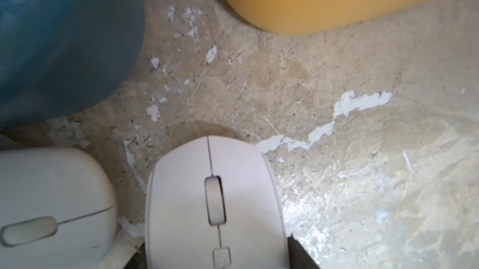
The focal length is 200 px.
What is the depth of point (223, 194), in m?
0.080
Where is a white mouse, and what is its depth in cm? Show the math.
Position in the image: (219, 264)
Endpoints: (146, 228), (283, 228)
Size in the image = 283 − 146 = 137 px
Actual size ≈ 5.3 cm
Depth = focal length × actual size ÷ size in the image = 200 × 5.3 ÷ 137 = 7.7 cm
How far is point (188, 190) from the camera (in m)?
0.080
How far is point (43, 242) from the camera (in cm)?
7.5
